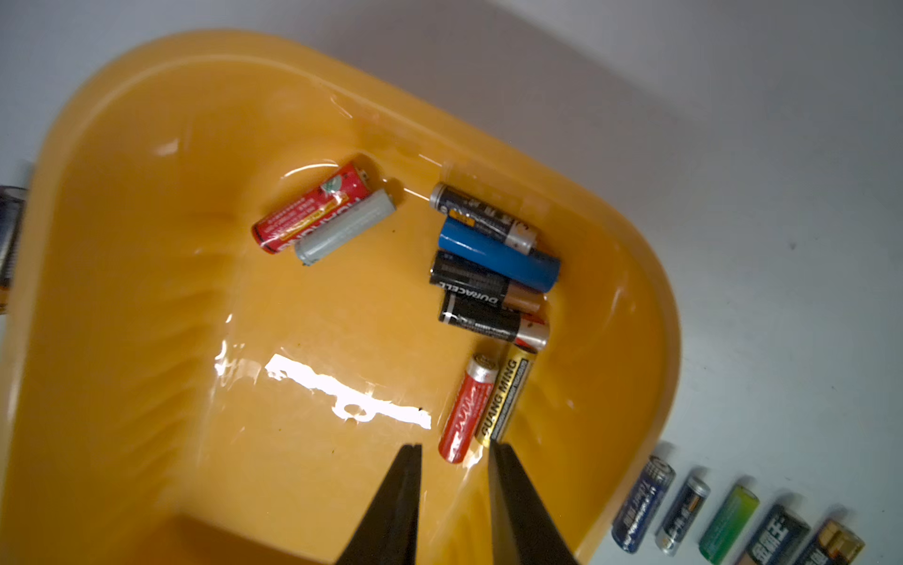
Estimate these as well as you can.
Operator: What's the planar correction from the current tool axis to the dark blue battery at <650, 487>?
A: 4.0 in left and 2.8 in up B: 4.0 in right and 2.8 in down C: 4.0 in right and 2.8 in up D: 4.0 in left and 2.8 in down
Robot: B: 4.0 in right and 2.8 in down
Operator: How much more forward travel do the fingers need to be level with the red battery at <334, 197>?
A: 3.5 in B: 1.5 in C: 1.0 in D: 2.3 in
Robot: D: 2.3 in
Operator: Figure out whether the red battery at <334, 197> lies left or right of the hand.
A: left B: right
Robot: A: left
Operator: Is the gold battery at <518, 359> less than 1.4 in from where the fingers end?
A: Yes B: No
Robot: B: No
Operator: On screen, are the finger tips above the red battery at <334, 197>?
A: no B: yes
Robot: A: no
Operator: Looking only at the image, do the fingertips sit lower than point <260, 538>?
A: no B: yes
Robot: A: no
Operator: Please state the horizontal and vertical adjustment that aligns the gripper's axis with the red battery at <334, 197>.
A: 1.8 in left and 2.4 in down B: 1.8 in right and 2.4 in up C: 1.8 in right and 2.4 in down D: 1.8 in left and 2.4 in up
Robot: D: 1.8 in left and 2.4 in up
